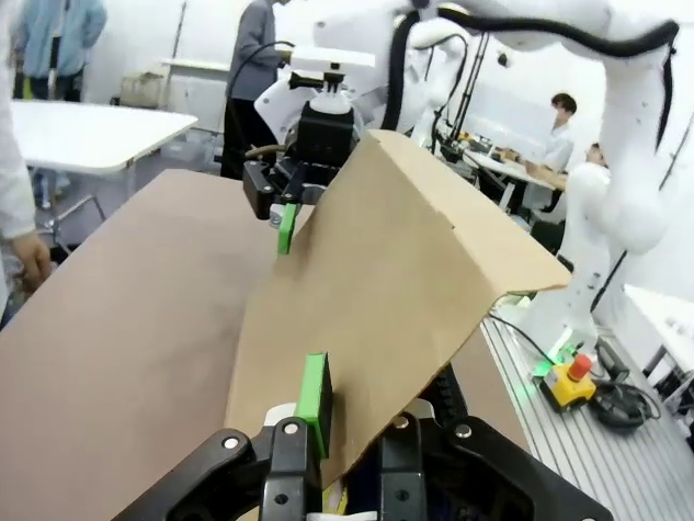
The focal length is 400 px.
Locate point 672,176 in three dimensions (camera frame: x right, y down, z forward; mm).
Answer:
(2194, -583, 2005)

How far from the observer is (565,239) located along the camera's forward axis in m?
0.704

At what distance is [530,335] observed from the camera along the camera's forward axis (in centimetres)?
74.9

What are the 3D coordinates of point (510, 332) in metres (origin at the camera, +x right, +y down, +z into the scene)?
(0.351, 0.155, 0.799)

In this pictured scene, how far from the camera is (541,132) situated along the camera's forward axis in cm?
201.7

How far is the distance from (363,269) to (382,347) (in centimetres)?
4.6

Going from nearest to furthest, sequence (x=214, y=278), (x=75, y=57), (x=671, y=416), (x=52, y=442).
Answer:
(x=52, y=442)
(x=214, y=278)
(x=671, y=416)
(x=75, y=57)

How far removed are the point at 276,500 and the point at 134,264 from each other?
1.543 feet

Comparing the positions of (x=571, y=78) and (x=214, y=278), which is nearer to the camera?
(x=214, y=278)

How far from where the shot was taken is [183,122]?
1.093 m

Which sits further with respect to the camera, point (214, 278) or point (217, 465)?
point (214, 278)

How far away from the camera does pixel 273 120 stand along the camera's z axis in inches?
15.61

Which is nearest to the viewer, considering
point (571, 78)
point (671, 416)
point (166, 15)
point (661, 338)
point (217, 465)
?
point (217, 465)

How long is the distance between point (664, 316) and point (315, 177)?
1084mm

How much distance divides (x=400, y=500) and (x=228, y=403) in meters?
0.272

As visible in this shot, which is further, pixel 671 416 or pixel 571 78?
pixel 571 78

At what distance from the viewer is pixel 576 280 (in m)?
0.660

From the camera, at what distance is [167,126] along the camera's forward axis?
1020 millimetres

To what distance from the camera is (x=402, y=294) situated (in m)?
0.130

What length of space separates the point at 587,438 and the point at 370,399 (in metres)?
0.672

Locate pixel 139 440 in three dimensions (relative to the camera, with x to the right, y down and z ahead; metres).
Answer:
(-0.173, 0.148, 0.276)

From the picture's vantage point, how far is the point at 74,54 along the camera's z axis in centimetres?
169.1

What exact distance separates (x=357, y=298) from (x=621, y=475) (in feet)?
2.238
